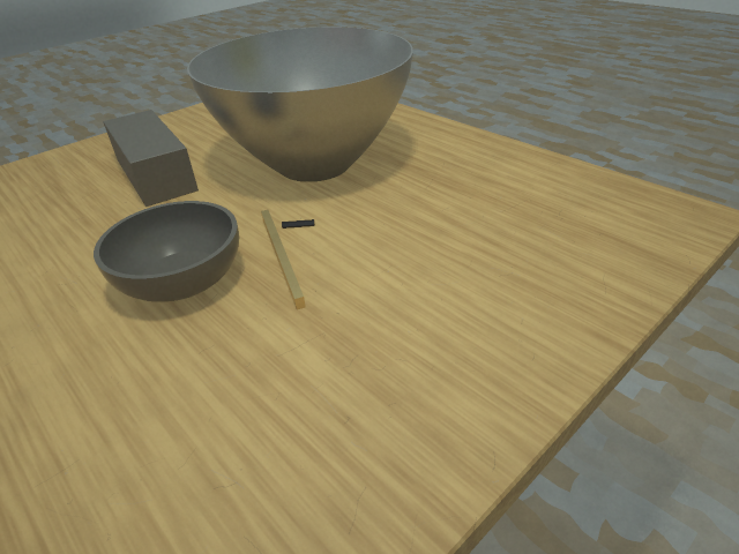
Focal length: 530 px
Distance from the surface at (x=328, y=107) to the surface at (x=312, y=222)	120 mm
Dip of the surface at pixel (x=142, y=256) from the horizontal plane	45 degrees
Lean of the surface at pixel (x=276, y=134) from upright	26 degrees
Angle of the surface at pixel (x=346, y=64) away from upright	25 degrees
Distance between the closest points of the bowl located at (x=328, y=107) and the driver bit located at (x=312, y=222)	71 mm
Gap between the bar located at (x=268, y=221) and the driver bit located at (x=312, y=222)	8 mm
